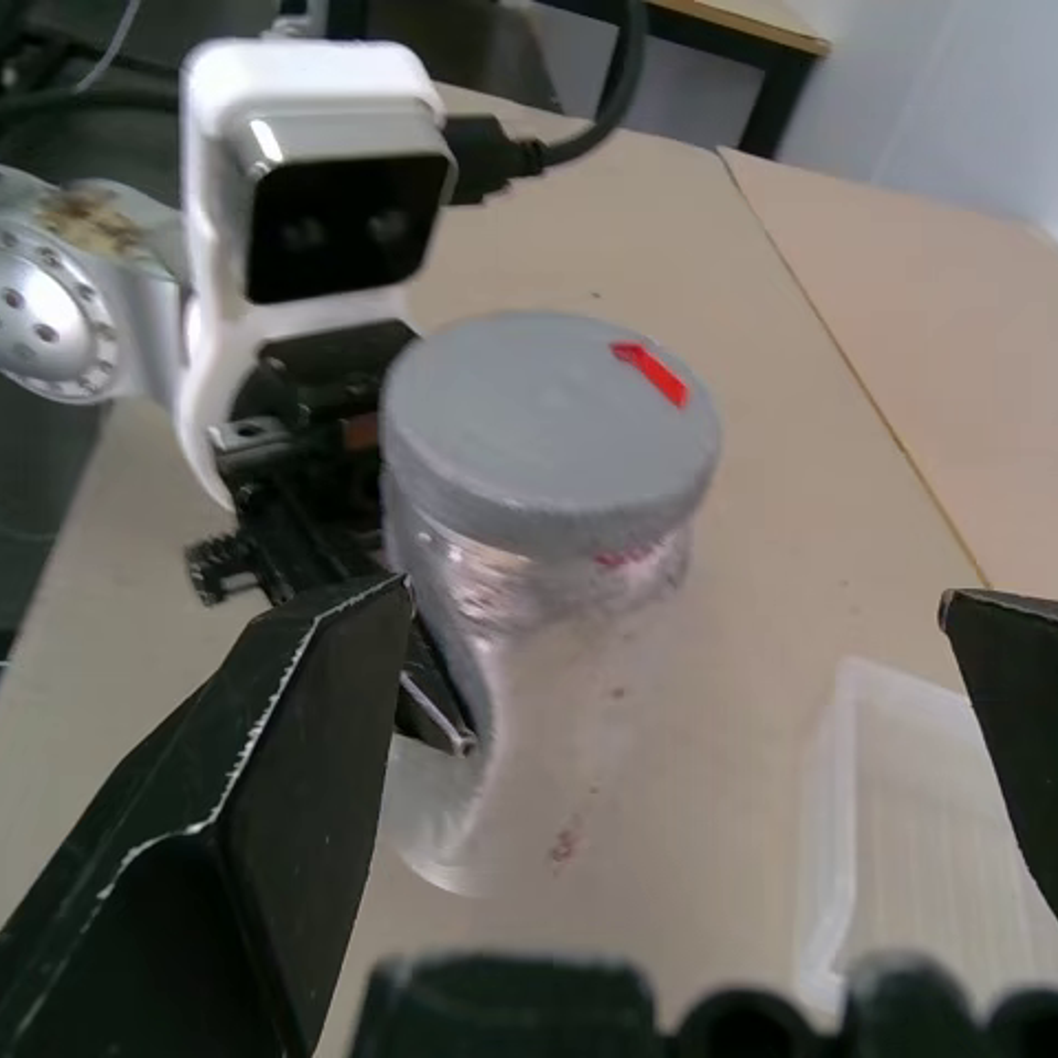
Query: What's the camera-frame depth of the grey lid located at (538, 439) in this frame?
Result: 114 millimetres
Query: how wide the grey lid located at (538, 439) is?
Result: 46 millimetres
